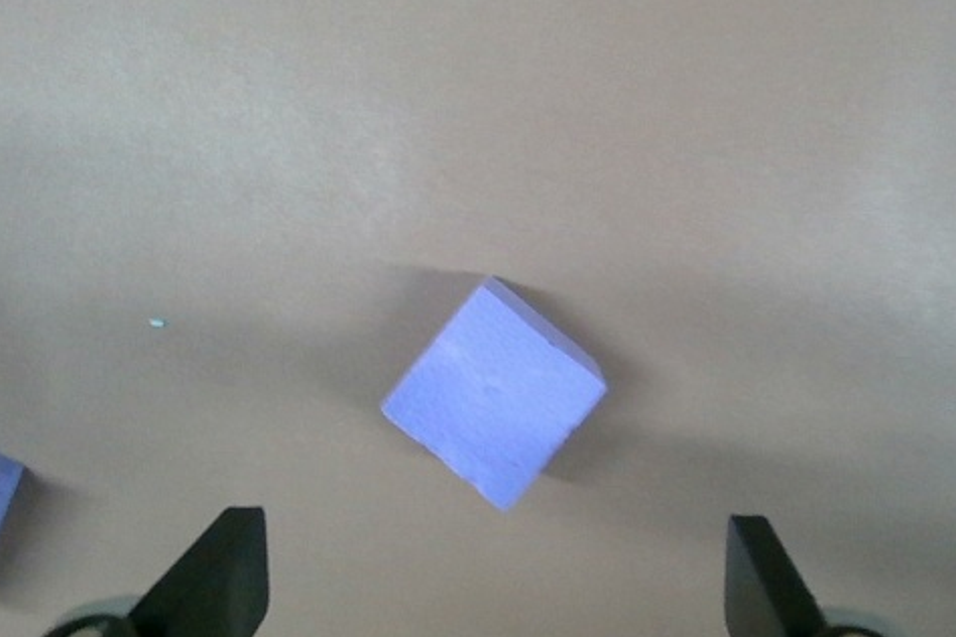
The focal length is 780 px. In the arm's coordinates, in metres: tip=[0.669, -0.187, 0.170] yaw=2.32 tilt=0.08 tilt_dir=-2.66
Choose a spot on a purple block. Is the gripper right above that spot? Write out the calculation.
Purple block: at (497, 392)
Going straight down, the gripper lands at: (512, 430)
Error right in the picture ≈ -0.005 m
Error up in the picture ≈ 0.014 m
Picture right, in the arm's axes = (cos(yaw), sin(yaw)) = (cos(2.32), sin(2.32)) = (-0.681, 0.732)
Picture up, in the arm's axes = (-sin(yaw), cos(yaw)) = (-0.732, -0.681)
Move = error right × picture right + error up × picture up = -0.005 × (-0.681, 0.732) + 0.014 × (-0.732, -0.681) = (-0.007, -0.013) m
Goal = tip + move = (0.669, -0.187) + (-0.007, -0.013) = (0.662, -0.200) m
Length of the move = √((-0.007)² + (-0.013)²) = 0.015 m
Lined up (within 0.02 m)? 0.015 < 0.02, so yes
